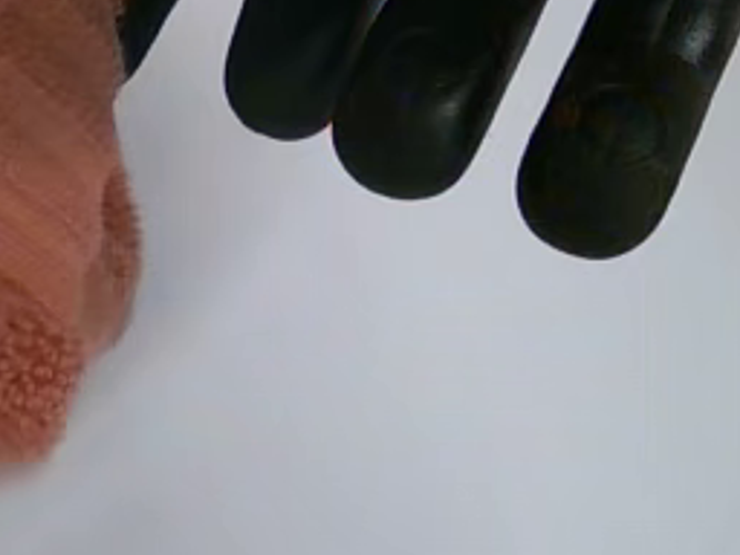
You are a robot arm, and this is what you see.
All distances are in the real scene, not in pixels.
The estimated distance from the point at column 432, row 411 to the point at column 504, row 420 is 0.038 metres.
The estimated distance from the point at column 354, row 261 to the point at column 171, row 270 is 0.070 metres.
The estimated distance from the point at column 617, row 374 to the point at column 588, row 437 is 0.036 metres.
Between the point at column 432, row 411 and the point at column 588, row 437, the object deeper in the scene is the point at column 588, row 437.
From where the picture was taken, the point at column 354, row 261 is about 0.330 metres away.
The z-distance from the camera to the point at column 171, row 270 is 0.274 metres.
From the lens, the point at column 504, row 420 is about 0.368 metres away.
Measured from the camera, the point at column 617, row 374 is 0.432 metres away.
